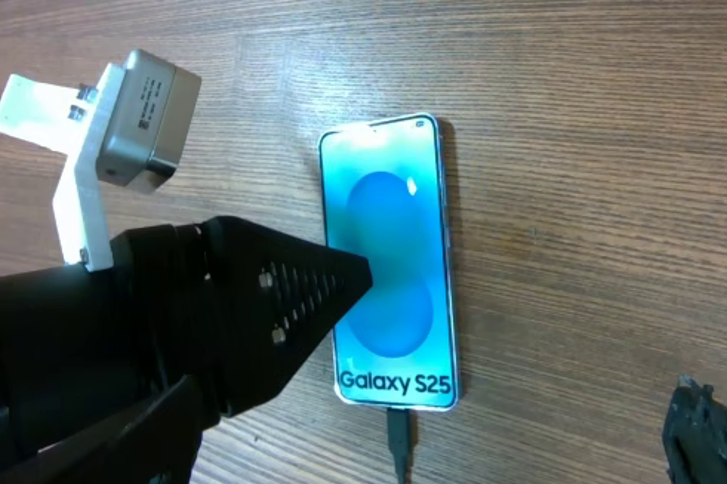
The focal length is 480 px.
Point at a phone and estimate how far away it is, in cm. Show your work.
Position in the image: (382, 154)
Edge pixels: (379, 121), (398, 406)
Apparent size = √((398 - 379)² + (406 - 121)²) = 286 px
Real size ≈ 14.6 cm
Depth = focal length × real size / apparent size = 480 × 14.6 / 286 = 24.5 cm
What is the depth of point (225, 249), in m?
0.163
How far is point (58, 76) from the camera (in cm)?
35.0
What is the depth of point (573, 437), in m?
0.220
